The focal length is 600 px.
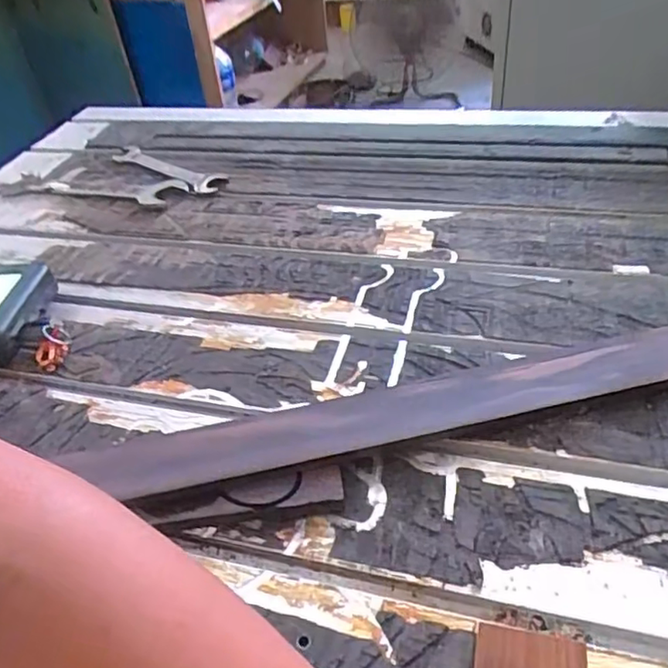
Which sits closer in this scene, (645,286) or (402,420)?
(402,420)

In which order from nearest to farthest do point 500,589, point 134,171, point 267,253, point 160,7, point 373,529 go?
point 500,589, point 373,529, point 267,253, point 134,171, point 160,7

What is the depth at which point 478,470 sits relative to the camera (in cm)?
37.3

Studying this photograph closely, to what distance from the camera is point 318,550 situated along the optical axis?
1.135 ft

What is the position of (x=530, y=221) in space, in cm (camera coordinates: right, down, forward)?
(18.9, -10.8, 58.1)

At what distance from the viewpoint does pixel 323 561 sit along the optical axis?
1.124ft

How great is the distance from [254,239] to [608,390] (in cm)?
36.2

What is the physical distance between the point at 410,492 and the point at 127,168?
1.918 feet

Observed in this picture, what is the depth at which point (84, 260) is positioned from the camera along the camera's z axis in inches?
23.94

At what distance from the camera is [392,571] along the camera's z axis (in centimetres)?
33.1

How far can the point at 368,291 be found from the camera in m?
0.524

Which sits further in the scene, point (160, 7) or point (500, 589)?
point (160, 7)

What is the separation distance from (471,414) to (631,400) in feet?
0.356

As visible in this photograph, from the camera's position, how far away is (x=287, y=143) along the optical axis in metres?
0.767

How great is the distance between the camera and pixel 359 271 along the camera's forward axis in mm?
548

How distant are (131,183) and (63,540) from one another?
2.045 feet

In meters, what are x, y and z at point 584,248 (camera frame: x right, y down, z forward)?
(0.222, -0.076, 0.537)

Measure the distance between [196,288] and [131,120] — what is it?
470 millimetres

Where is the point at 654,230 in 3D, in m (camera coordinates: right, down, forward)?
(0.291, -0.095, 0.550)

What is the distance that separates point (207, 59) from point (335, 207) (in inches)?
73.16

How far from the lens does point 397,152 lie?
2.371 ft

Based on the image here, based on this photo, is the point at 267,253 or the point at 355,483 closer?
the point at 355,483

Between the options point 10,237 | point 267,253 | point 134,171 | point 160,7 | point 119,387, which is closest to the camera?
point 119,387
